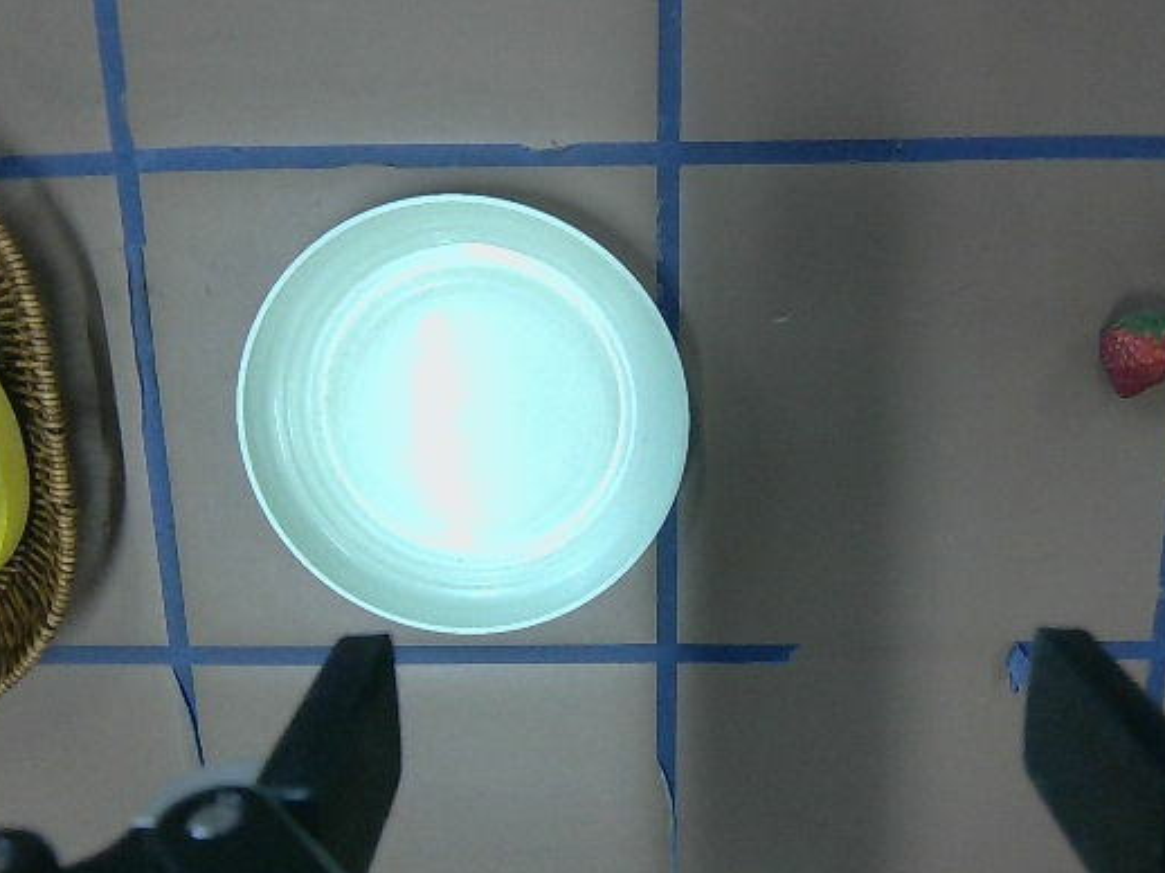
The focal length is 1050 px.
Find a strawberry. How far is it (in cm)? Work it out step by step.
Position in the image: (1139, 343)
Edge pixels: (1125, 318), (1157, 383)
Size in pixels = √((1157 - 1125)² + (383 - 318)²) = 72 px
Actual size ≈ 3.0 cm
Depth = focal length × actual size / size in pixels = 1050 × 3.0 / 72 = 43.8 cm
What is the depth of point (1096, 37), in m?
0.44
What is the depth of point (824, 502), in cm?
49.0
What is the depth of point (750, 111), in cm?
44.8
